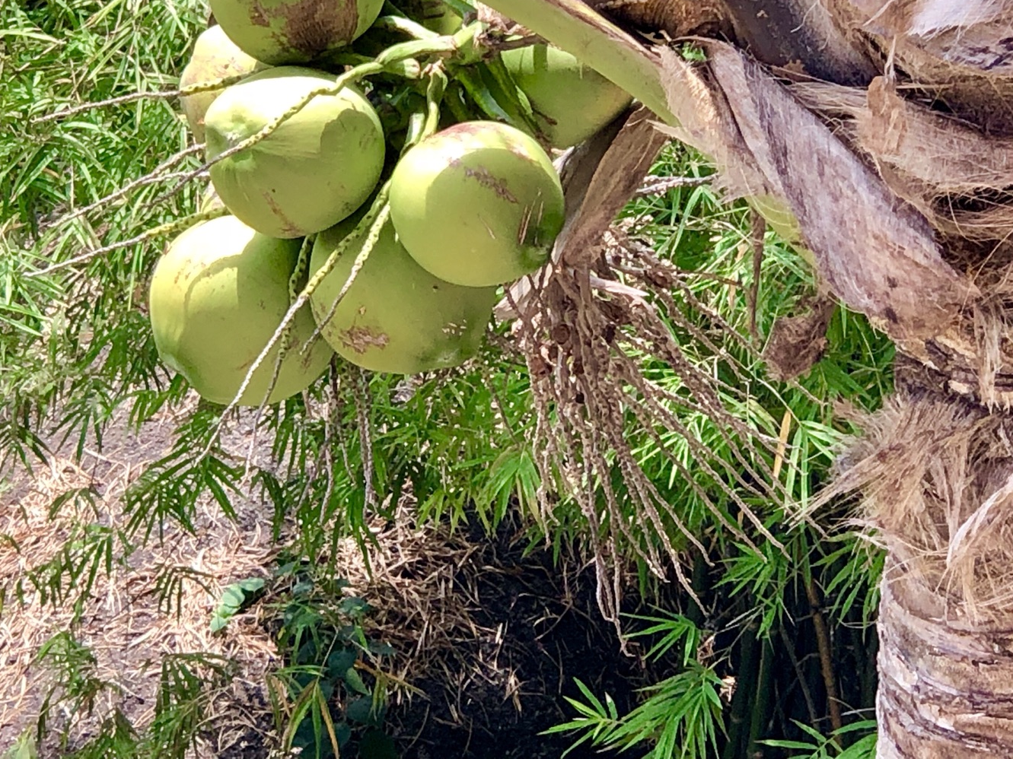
Q: Width across the green coconut at (232, 314), please. No need to be exact. Tell me briefly.
A: Around 19 centimetres across.
Q: What distance is the green coconut at (232, 314) from the camera at? No need to be exact. Tell me briefly.
A: Roughly 206 centimetres from the viewpoint.
Q: how far is it the coconut bunch at (355, 168) to the green coconut at (232, 314)
No need to be exact. Tell me briefly.
A: 22 centimetres
